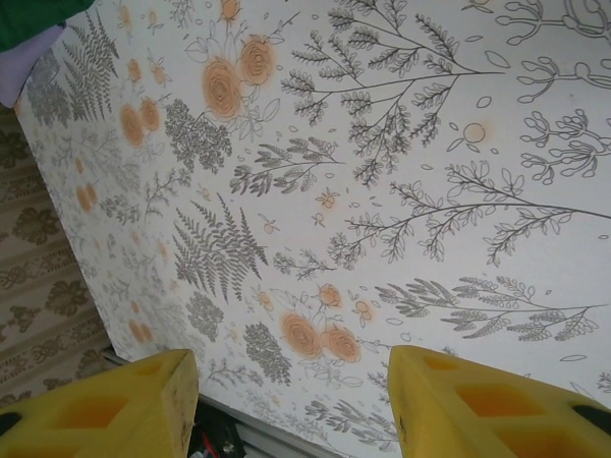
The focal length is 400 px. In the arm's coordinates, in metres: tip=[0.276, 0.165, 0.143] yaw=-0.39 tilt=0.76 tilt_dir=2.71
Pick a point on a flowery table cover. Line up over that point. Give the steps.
Flowery table cover: at (311, 170)
Going straight down, the gripper lands at: (486, 205)
Error right in the image ≈ -0.102 m
Error up in the image ≈ -0.004 m
Image right, in the arm's axes = (cos(yaw), sin(yaw)) = (cos(-0.39), sin(-0.39)) = (0.925, -0.380)
Image up, in the arm's axes = (-sin(yaw), cos(yaw)) = (0.380, 0.925)
Move = error right * image right + error up * image up = -0.102 * (0.925, -0.380) + (-0.004) * (0.380, 0.925) = (-0.096, 0.035) m
Goal = tip + move = (0.276, 0.165) + (-0.096, 0.035) = (0.180, 0.200) m
Distance to move = sqrt((-0.096)^2 + 0.035^2) = 0.102 m
Lined up before the move (within 0.02 m)? 0.102 >= 0.02, so no
